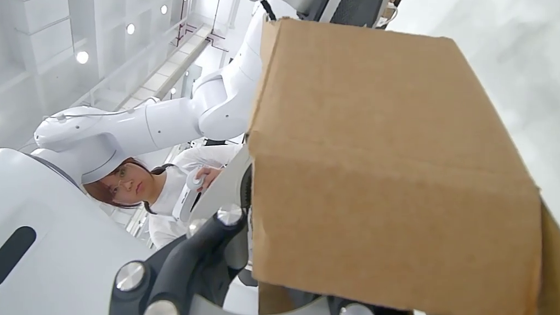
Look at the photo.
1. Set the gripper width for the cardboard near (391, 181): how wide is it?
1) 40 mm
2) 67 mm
2)
